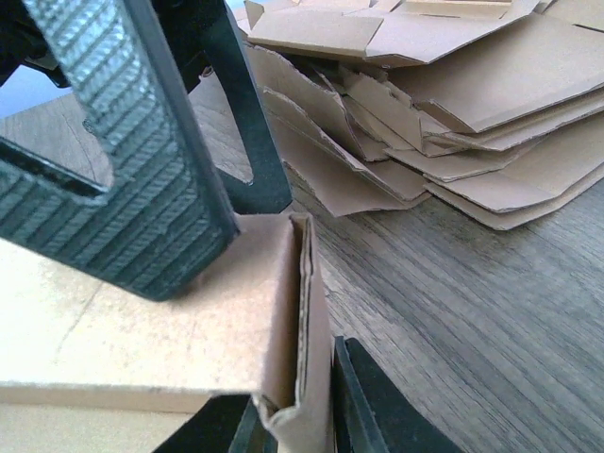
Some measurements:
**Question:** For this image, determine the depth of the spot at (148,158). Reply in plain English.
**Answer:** In camera coordinates, the spot at (148,158) has a depth of 4.5 cm.

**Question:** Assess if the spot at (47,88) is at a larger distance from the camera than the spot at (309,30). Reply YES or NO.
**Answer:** YES

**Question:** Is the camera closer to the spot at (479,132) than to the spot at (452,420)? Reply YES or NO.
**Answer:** NO

